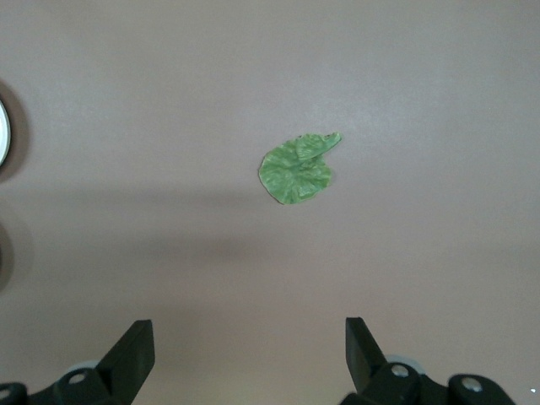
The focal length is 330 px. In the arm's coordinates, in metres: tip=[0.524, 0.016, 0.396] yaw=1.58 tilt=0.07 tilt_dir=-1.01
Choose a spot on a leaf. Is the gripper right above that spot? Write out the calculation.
Leaf: pixel (295, 172)
Going straight down, the gripper lands at: (277, 203)
Gap right in the picture ≈ 0.031 m
Gap up in the picture ≈ 0.053 m
Picture right, in the arm's axes = (cos(yaw), sin(yaw)) = (cos(1.58), sin(1.58)) = (-0.009, 1.000)
Picture up, in the arm's axes = (-sin(yaw), cos(yaw)) = (-1.000, -0.009)
Move = gap right · picture right + gap up · picture up = 0.031 · (-0.009, 1.000) + 0.053 · (-1.000, -0.009) = (-0.053, 0.031) m
Goal = tip + move = (0.524, 0.016) + (-0.053, 0.031) = (0.471, 0.047) m
Length of the move = √((-0.053)² + 0.031²) = 0.061 m
Lined up (within 0.02 m)? 0.061 ≥ 0.02, so no
